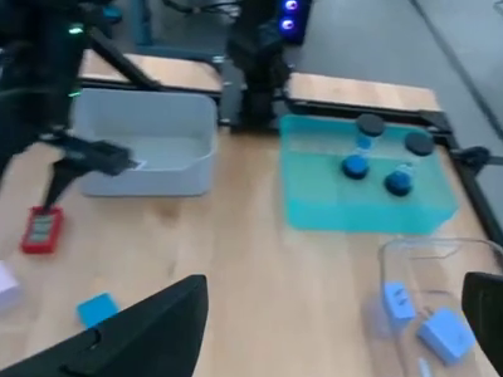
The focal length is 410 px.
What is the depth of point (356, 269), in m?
0.57
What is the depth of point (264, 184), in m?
0.63
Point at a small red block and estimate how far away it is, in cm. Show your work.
Pixel: (40, 239)
Opposite edges: (26, 226), (58, 235)
Span in pixels = √((58 − 26)² + (235 − 226)²) = 33 px
Physical span ≈ 3.9 cm
Distance = focal length × physical span ÷ span in pixels = 410 × 3.9 ÷ 33 = 48.5 cm
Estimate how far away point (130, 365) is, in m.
0.07
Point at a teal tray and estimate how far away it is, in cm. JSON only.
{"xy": [336, 204], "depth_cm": 56.2}
